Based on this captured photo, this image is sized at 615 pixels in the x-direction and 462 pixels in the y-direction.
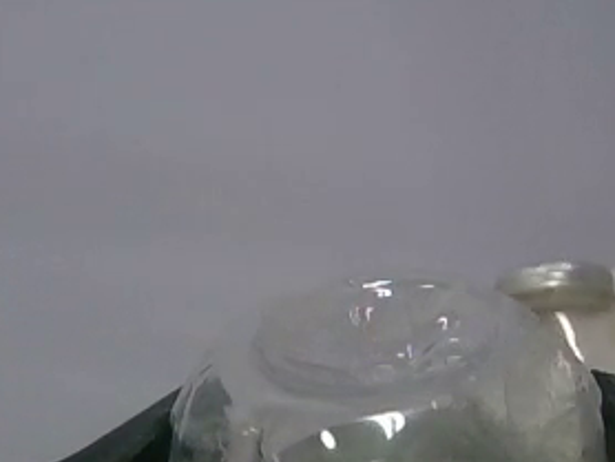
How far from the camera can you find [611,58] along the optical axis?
577mm

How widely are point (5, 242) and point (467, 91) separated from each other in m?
0.294

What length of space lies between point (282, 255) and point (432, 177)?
0.111 m

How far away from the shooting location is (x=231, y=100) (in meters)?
0.534

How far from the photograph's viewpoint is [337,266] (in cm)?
58.9

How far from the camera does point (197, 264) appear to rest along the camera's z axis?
0.567 meters

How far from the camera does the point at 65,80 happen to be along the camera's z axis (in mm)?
508

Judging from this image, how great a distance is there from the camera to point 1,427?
0.580 meters

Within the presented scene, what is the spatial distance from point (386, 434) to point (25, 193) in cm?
44.7

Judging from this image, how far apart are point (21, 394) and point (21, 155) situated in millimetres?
157

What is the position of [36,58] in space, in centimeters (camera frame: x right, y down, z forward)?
(-14.3, -9.2, 49.9)

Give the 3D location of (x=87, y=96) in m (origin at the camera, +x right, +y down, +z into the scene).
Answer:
(-0.121, -0.074, 0.515)

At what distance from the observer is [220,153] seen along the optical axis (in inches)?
21.43

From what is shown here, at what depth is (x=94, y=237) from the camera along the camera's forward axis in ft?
1.793

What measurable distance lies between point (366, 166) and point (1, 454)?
30.0cm

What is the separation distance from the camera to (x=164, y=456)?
119 millimetres

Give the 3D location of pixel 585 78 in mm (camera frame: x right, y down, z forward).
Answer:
(187, -104, 578)

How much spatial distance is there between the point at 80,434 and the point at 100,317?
3.43 inches
